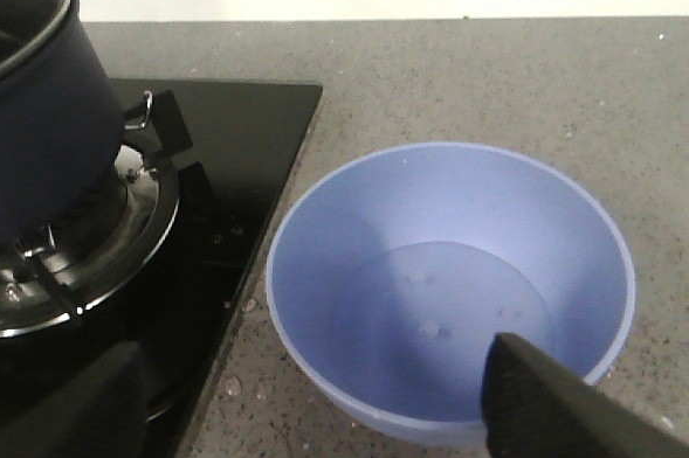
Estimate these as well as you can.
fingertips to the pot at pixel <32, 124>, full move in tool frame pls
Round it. 13 cm left, 2 cm up and 17 cm forward in the gripper frame.
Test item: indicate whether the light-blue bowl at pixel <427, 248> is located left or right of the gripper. Right, judging by the image.
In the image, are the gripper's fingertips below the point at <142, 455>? No.
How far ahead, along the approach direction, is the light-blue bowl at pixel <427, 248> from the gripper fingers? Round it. About 19 cm, forward only.
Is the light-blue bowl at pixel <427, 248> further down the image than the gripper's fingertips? No.
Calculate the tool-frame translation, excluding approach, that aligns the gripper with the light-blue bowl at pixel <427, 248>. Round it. The in-plane displacement from the gripper axis to the light-blue bowl at pixel <427, 248> amounts to 6 cm right and 5 cm down.
